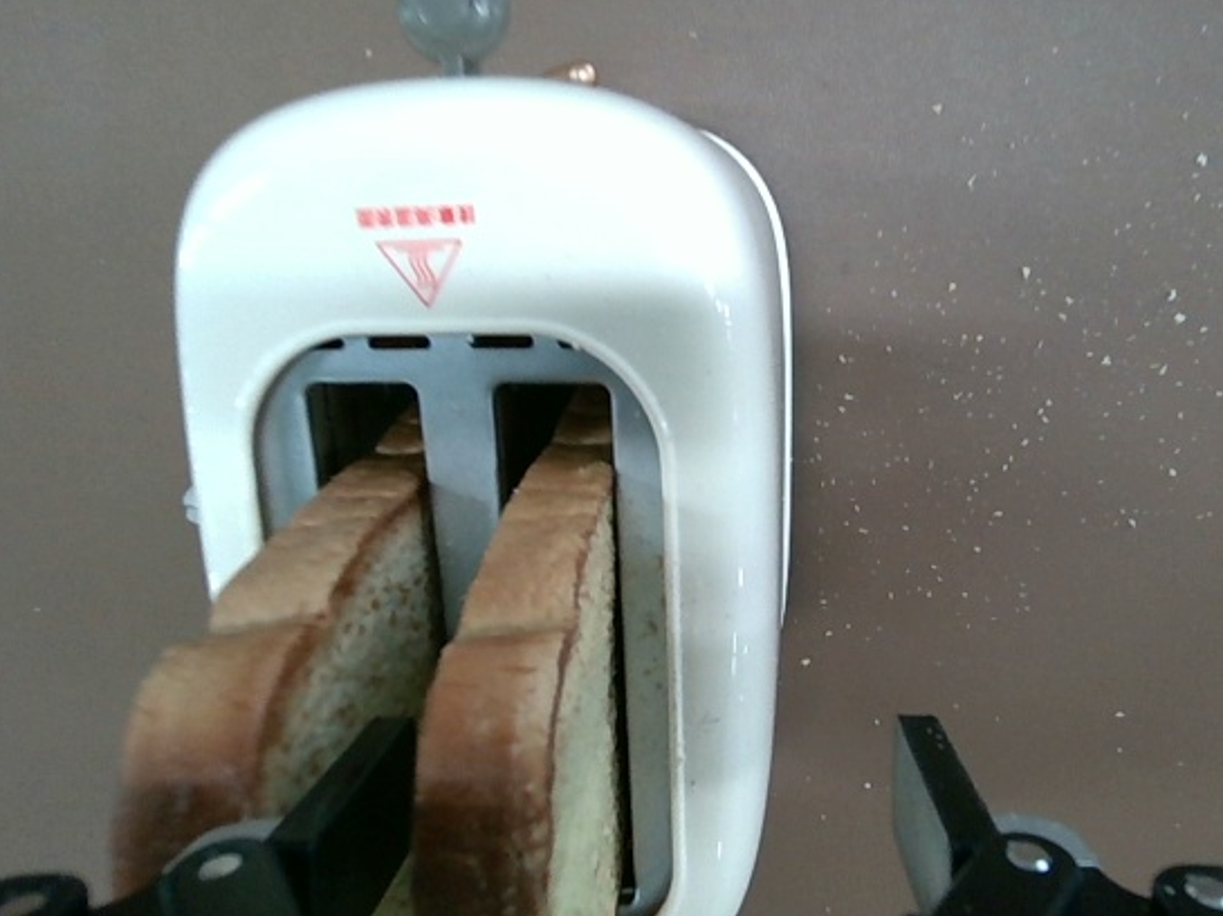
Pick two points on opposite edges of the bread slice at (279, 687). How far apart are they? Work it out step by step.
True size ~ 8.1 cm
Edges: (113, 848), (431, 542)
Size in pixels = sqrt((431 - 113)**2 + (848 - 542)**2) = 441 px
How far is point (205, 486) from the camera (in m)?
0.189
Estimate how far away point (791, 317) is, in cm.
33.0
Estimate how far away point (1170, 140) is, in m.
0.305
